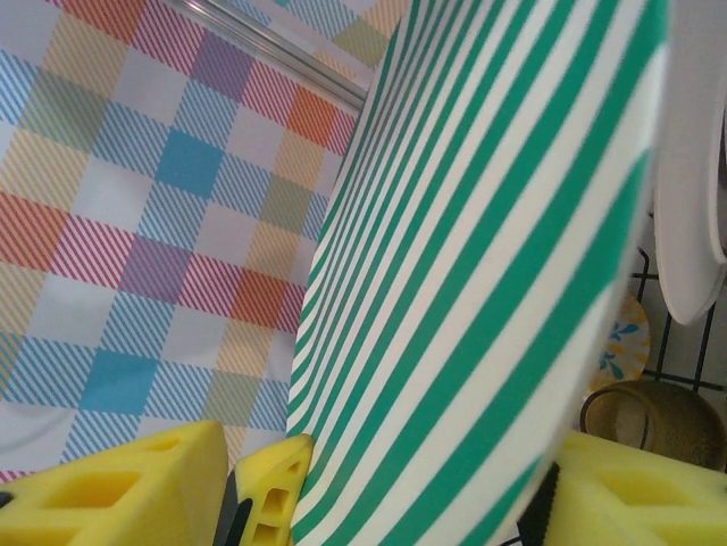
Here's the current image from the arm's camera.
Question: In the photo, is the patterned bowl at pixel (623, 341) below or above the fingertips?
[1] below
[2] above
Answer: [2] above

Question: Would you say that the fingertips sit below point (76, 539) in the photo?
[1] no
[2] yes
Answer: [1] no

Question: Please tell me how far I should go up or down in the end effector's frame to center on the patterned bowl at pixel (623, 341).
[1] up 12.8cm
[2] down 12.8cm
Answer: [2] down 12.8cm

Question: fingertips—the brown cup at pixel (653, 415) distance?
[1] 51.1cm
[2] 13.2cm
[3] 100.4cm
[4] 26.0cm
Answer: [4] 26.0cm

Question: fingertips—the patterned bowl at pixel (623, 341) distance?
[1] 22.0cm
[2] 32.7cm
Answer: [2] 32.7cm

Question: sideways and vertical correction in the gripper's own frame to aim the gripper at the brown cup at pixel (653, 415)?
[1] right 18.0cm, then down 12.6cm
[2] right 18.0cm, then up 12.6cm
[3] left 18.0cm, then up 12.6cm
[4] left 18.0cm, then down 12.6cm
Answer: [1] right 18.0cm, then down 12.6cm

